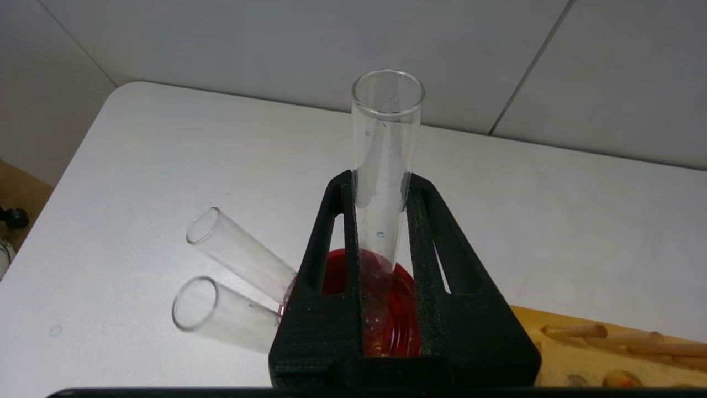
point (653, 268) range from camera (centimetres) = 29.3
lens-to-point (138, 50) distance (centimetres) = 33.7
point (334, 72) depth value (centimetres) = 31.3
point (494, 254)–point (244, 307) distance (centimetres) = 21.1
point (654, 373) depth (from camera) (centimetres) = 18.4
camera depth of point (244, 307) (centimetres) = 28.6
